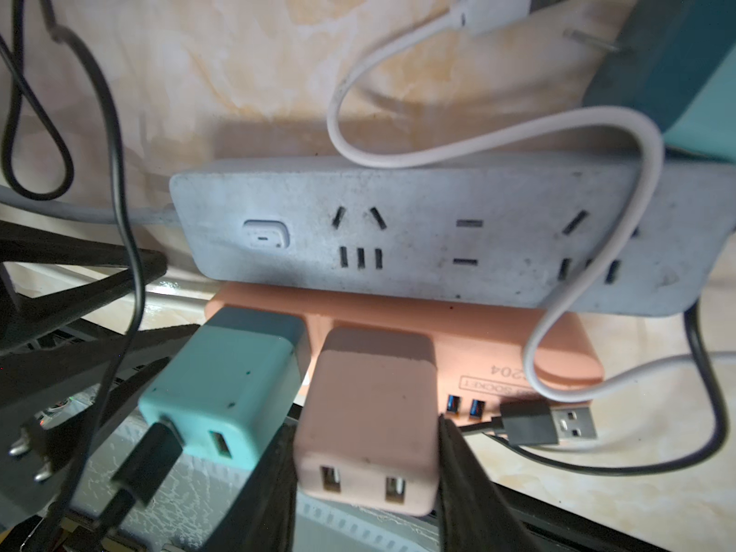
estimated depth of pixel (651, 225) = 88 mm
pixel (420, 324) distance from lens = 116 mm
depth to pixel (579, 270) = 98 mm
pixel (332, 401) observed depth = 93 mm
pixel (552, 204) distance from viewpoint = 91 mm
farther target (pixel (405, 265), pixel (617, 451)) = pixel (617, 451)
